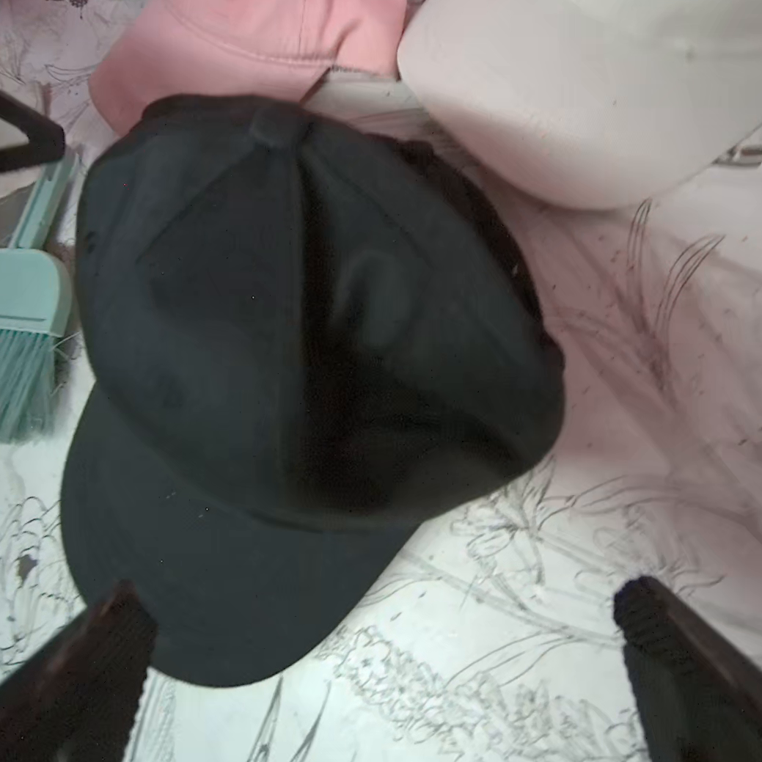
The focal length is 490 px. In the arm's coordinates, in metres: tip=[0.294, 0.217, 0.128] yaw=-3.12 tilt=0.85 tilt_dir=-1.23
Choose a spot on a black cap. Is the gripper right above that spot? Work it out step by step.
Black cap: at (327, 359)
Spot straight below the gripper: (485, 559)
Error right in the image ≈ -0.024 m
Error up in the image ≈ 0.055 m
Image right, in the arm's axes = (cos(yaw), sin(yaw)) = (cos(-3.12), sin(-3.12)) = (-1.000, -0.022)
Image up, in the arm's axes = (-sin(yaw), cos(yaw)) = (0.022, -1.000)
Move = error right × image right + error up × image up = -0.024 × (-1.000, -0.022) + 0.055 × (0.022, -1.000) = (0.025, -0.054) m
Goal = tip + move = (0.294, 0.217) + (0.025, -0.054) = (0.319, 0.163) m
Length of the move = √(0.025² + (-0.054)²) = 0.060 m
Lined up (within 0.02 m)? 0.060 ≥ 0.02, so no
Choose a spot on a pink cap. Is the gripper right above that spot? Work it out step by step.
Pink cap: at (278, 1)
Spot straight below the gripper: (485, 559)
Error right in the image ≈ -0.085 m
Error up in the image ≈ 0.260 m
Image right, in the arm's axes = (cos(yaw), sin(yaw)) = (cos(-3.12), sin(-3.12)) = (-1.000, -0.022)
Image up, in the arm's axes = (-sin(yaw), cos(yaw)) = (0.022, -1.000)
Move = error right × image right + error up × image up = -0.085 × (-1.000, -0.022) + 0.260 × (0.022, -1.000) = (0.091, -0.258) m
Goal = tip + move = (0.294, 0.217) + (0.091, -0.258) = (0.385, -0.041) m
Length of the move = √(0.091² + (-0.258)²) = 0.274 m
Lined up (within 0.02 m)? 0.274 ≥ 0.02, so no
